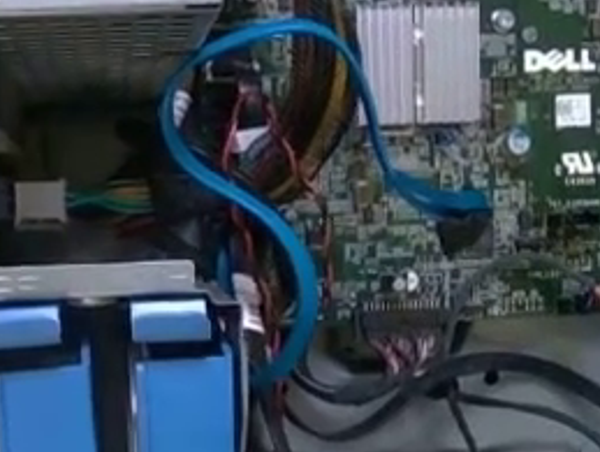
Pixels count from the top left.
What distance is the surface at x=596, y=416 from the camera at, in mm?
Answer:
371
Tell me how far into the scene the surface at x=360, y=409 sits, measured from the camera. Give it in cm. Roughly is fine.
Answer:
35
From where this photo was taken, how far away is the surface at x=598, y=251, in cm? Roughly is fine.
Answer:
36
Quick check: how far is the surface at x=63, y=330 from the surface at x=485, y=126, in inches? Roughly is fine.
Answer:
8
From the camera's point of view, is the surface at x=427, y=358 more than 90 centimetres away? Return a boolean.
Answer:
False
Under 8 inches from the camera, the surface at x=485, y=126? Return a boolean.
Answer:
False
